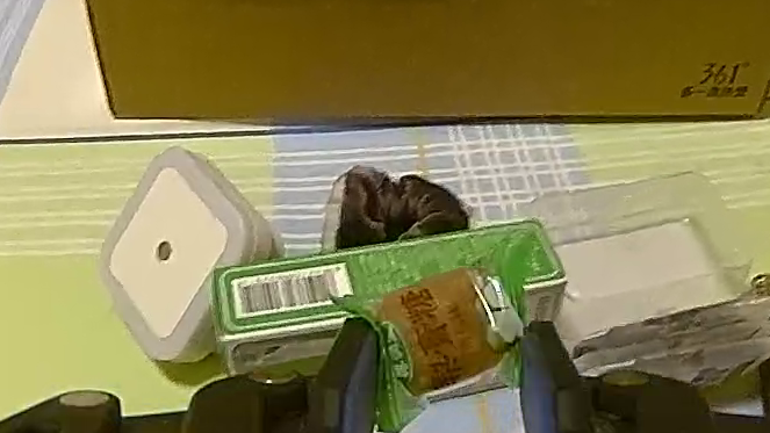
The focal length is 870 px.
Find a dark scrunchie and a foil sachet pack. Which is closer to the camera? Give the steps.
Dark scrunchie: pixel (396, 203), depth ≈ 33.9 cm
Foil sachet pack: pixel (692, 340), depth ≈ 28.1 cm
Depths: 28.1 < 33.9
Closer to the camera: foil sachet pack
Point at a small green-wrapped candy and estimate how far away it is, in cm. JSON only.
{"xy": [448, 323], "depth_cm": 14.3}
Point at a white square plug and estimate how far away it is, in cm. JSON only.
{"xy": [175, 259], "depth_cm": 29.5}
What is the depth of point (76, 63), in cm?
43.8
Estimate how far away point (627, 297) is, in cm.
34.6
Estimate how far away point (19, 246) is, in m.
0.340
